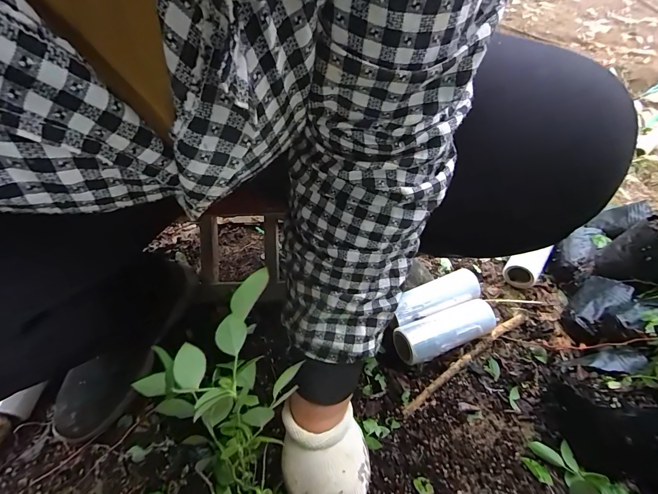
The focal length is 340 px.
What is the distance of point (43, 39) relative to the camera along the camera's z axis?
11.2cm

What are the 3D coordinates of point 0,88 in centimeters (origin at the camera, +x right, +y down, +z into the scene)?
(-11.1, -5.4, 11.7)

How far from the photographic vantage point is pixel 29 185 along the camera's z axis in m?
0.14

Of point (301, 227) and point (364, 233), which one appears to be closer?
point (364, 233)

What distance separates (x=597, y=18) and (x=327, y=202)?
2.00 metres

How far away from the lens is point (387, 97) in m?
0.17

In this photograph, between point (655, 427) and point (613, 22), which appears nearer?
point (655, 427)

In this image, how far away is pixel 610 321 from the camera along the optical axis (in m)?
0.47

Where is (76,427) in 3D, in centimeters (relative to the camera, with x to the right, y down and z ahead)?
(-30.2, 21.7, 41.1)

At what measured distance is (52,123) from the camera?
0.13 meters

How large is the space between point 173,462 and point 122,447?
0.221ft

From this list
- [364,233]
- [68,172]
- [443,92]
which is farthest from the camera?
[364,233]

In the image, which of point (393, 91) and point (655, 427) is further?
point (655, 427)

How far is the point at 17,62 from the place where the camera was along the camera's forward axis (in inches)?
4.37

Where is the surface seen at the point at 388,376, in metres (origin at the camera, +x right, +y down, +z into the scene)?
(0.085, 0.182, 0.476)

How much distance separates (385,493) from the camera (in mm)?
373

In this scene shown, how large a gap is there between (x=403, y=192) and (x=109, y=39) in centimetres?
15.8

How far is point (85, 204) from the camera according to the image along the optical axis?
16.8cm

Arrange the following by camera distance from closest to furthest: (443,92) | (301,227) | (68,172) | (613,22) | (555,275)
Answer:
1. (68,172)
2. (443,92)
3. (301,227)
4. (555,275)
5. (613,22)

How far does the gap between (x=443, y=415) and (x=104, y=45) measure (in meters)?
0.50

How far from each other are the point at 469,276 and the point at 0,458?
2.167 ft

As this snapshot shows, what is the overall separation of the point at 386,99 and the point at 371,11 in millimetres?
39

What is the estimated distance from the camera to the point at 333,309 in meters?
0.24
